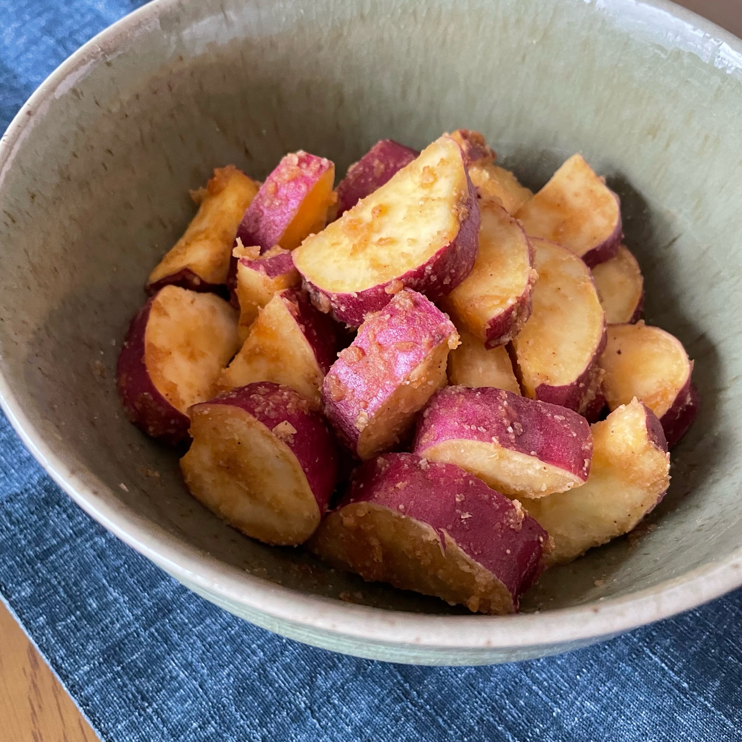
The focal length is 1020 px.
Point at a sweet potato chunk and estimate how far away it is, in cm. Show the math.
Position in the image: (434, 533)
Opposite edges: (336, 509), (541, 564)
Span in pixels = √((541 − 336)² + (564 − 509)²) = 212 px
Real span ≈ 4.5 cm
Distance = focal length × real span / span in pixels = 1020 × 4.5 / 212 = 21.7 cm
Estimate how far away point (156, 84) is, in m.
0.261
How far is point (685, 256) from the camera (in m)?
0.277
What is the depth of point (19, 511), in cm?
25.4
